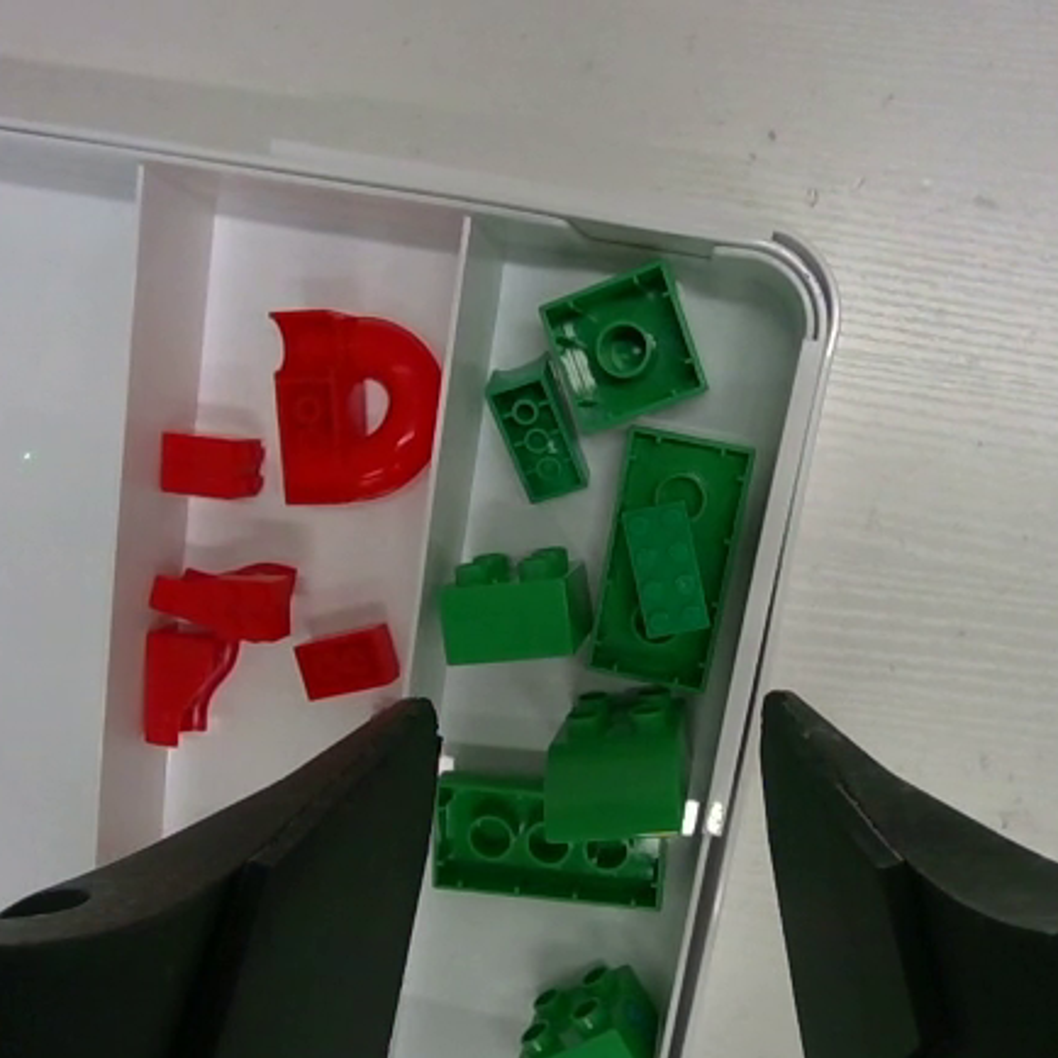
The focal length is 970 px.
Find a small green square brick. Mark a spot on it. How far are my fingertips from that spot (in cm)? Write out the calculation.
Where the fingertips would meet: pixel (597, 717), depth: about 14.9 cm
Small green square brick: pixel (617, 754), depth: about 22.7 cm
Forward = object depth - fingertip depth = 22.7 - 14.9 = 7.8 cm
Right of the fingertips: about 0.2 cm
Down from the fingertips: about 1.9 cm
Straight-line distance = sqrt(forward^2 + right^2 + down^2) = sqrt(7.8^2 + 0.2^2 + 1.9^2) = 8.0 cm
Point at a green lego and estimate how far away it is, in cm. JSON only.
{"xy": [591, 1037], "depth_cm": 24.9}
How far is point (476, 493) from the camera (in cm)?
25.8
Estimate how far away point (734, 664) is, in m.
0.219
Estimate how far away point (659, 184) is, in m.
0.250
